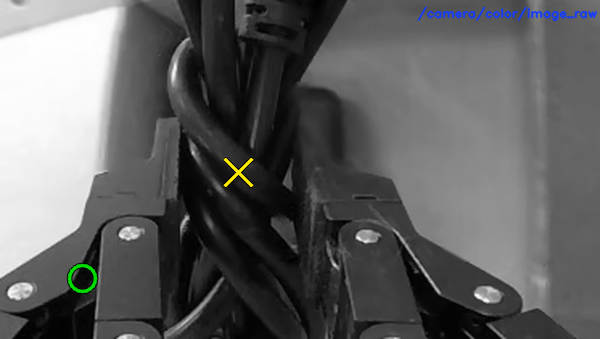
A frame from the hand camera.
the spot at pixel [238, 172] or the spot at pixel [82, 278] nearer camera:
spot at pixel [82, 278]
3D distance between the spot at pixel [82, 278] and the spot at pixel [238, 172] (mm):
43
